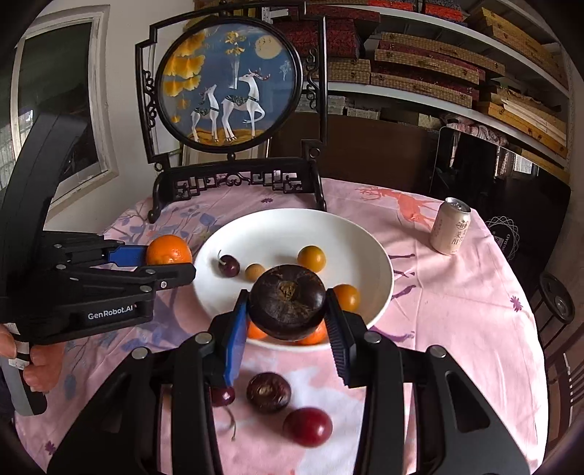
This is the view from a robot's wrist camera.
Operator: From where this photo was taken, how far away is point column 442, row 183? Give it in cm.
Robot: It's roughly 83.6 cm from the lens.
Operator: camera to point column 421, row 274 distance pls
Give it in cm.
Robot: Maybe 29.3 cm.
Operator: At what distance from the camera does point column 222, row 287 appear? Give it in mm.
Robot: 274 mm or so.
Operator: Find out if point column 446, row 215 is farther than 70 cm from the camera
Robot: No.
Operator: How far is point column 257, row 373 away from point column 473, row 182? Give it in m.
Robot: I'd say 1.128 m.
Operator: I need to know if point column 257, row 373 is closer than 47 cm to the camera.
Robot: Yes.
